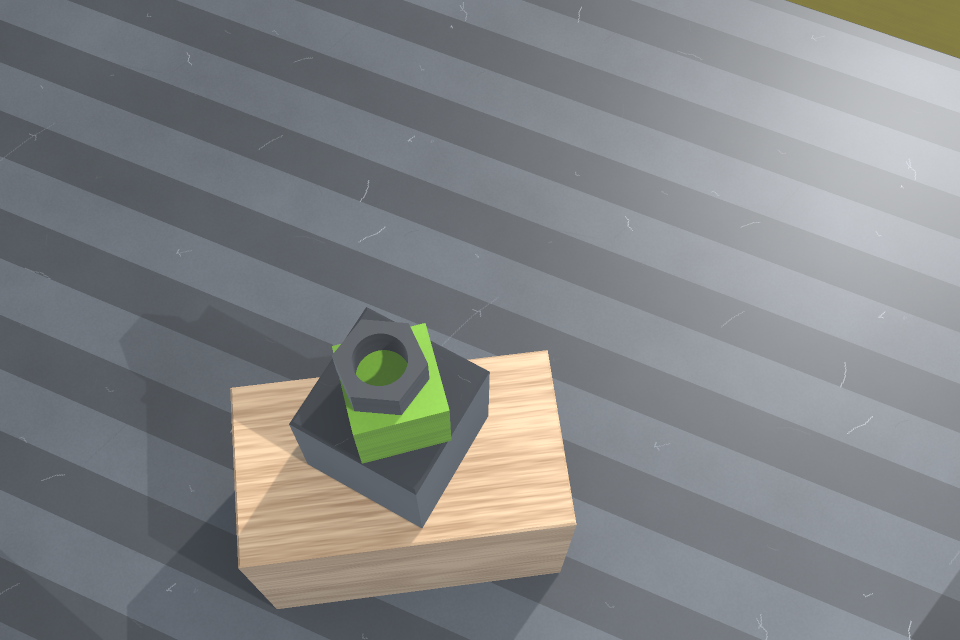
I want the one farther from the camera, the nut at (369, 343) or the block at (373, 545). block
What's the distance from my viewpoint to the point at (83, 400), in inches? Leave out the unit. 15.9
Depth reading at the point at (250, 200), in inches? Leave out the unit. 17.2
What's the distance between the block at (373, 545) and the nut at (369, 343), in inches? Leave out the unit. 2.9
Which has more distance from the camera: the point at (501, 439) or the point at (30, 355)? point at (30, 355)
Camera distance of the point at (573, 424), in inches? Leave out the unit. 15.8
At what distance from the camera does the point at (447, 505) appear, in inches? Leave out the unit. 12.6
